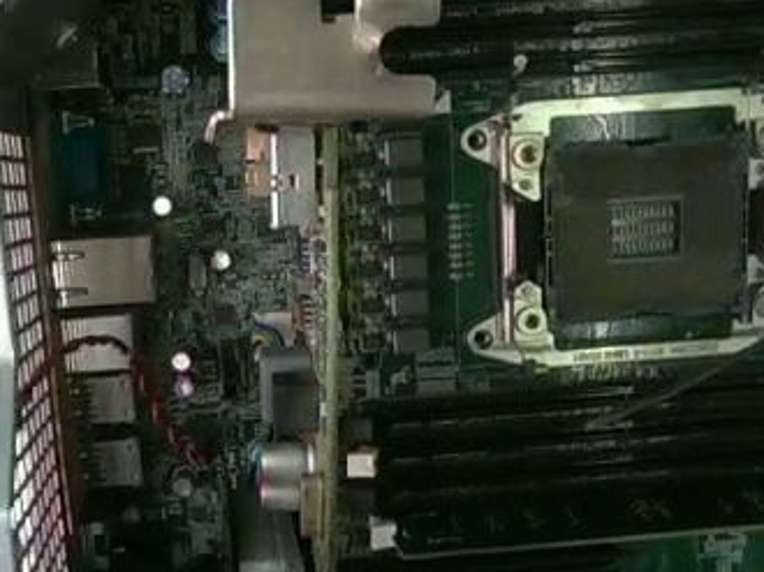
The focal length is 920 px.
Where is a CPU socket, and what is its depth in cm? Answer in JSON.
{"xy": [642, 248], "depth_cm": 25.8}
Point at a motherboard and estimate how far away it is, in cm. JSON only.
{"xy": [628, 311], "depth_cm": 26.0}
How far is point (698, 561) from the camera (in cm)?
27.6
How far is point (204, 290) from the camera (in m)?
0.257
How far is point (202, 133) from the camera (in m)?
0.252
